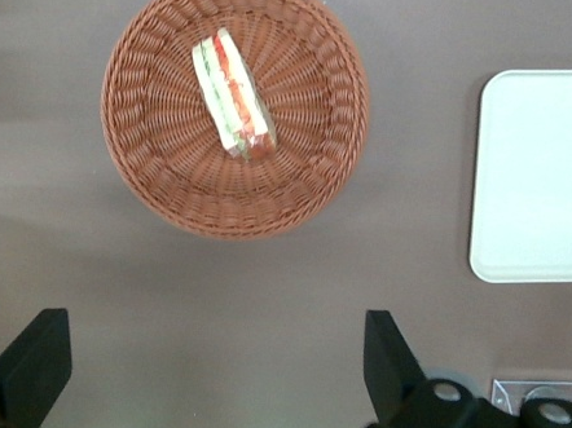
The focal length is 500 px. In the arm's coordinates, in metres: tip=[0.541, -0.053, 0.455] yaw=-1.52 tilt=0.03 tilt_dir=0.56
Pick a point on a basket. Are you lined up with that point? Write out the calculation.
Basket: pixel (136, 151)
Spot straight below the gripper: (251, 146)
Gap right in the image ~ -0.132 m
Gap up in the image ~ 0.000 m
Image right, in the arm's axes = (cos(yaw), sin(yaw)) = (cos(-1.52), sin(-1.52)) = (0.051, -0.999)
Image up, in the arm's axes = (-sin(yaw), cos(yaw)) = (0.999, 0.051)
Move = gap right * image right + gap up * image up = -0.132 * (0.051, -0.999) + 0.000 * (0.999, 0.051) = (-0.007, 0.132) m
Goal = tip + move = (0.541, -0.053) + (-0.007, 0.132) = (0.534, 0.079) m
Length of the move = sqrt((-0.007)**2 + 0.132**2) = 0.132 m
Lined up (within 0.02 m)? 0.132 >= 0.02, so no
